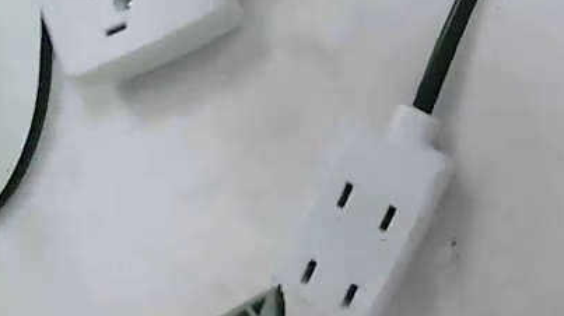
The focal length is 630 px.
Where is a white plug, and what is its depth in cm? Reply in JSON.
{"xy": [370, 218], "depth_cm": 16.5}
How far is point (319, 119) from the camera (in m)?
0.181
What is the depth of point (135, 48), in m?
0.176
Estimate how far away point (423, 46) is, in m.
0.168
